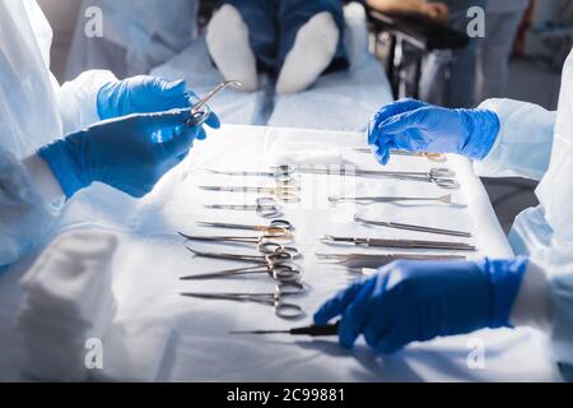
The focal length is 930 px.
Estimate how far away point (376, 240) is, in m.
1.038
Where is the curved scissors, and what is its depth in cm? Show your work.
Pixel: (264, 298)
Endpoints: (181, 293), (303, 310)
Size in the image = sqrt((303 - 181)^2 + (310 - 293)^2) = 123 px
True size: about 12.4 cm
Distance from the camera = focal length * true size / size in the image = 930 * 12.4 / 123 = 93.8 cm
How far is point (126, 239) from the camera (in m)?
1.034
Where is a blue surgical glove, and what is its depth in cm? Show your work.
Pixel: (424, 301)
Endpoints: (315, 321), (521, 281)
Size in the image = sqrt((521 - 315)^2 + (321 - 281)^2) = 210 px
True size: about 20.0 cm
Distance from the camera = focal length * true size / size in the image = 930 * 20.0 / 210 = 88.6 cm
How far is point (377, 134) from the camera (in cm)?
119.7
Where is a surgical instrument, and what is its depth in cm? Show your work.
Pixel: (399, 175)
Endpoints: (296, 168), (459, 184)
Size in the image = sqrt((459 - 296)^2 + (184 - 168)^2) = 164 px
True size: about 21.4 cm
Distance from the camera = focal length * true size / size in the image = 930 * 21.4 / 164 = 121.4 cm
